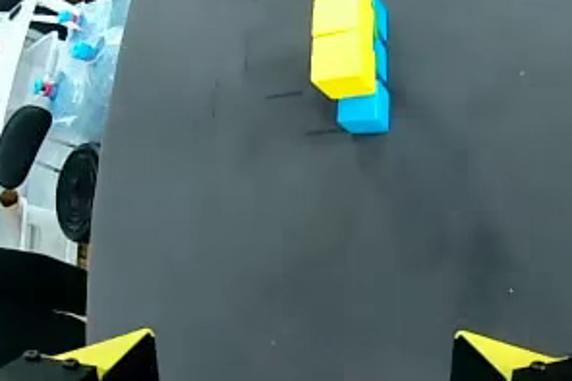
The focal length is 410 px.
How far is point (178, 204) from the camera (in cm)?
38.4
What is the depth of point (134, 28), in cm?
47.2
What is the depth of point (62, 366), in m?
0.072
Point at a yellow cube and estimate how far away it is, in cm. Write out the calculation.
Location: (344, 62)
Endpoints: (339, 31), (345, 95)
Apparent size = sqrt((345 - 339)^2 + (95 - 31)^2) = 64 px
Physical size: about 3.8 cm
Depth = focal length * physical size / apparent size = 410 * 3.8 / 64 = 24.3 cm
